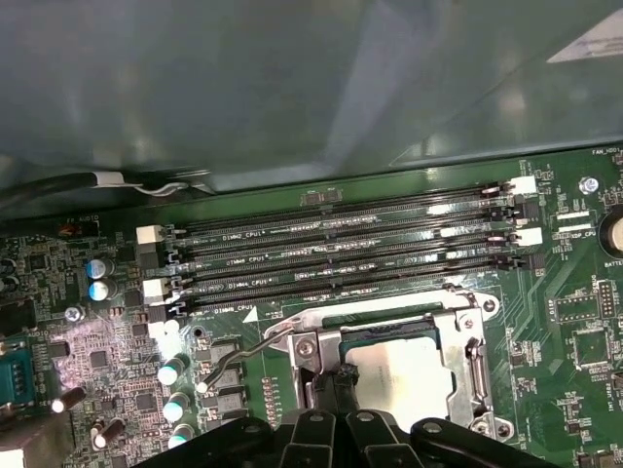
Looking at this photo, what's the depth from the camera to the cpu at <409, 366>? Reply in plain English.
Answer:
Estimated at 6.4 inches.
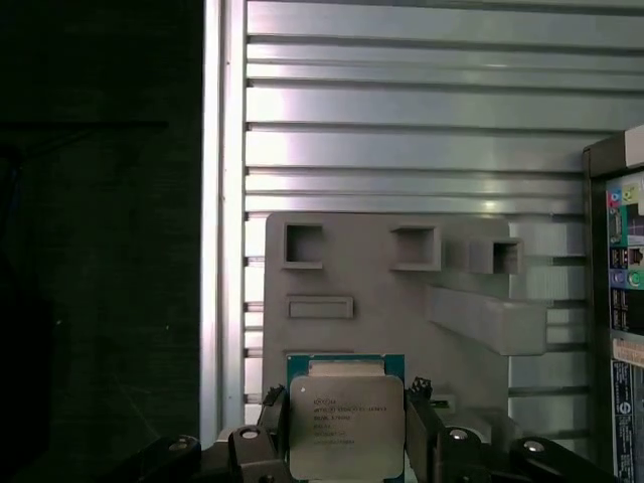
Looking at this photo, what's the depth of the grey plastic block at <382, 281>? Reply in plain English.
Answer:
Estimated at 13.8 inches.
